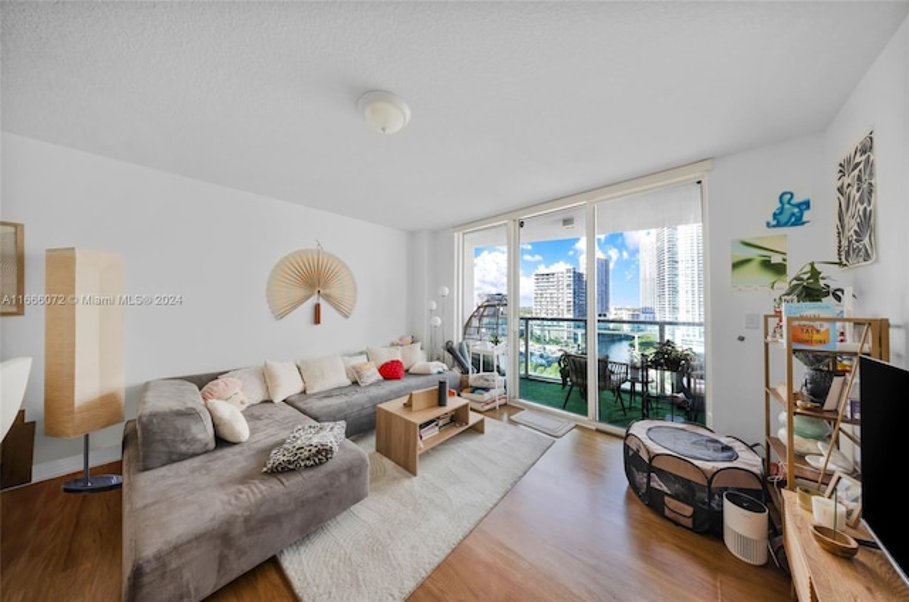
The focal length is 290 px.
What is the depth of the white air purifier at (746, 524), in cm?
146.4
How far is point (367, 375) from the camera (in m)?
3.32
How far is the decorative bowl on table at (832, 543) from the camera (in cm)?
99.1
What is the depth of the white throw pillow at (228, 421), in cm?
193.2
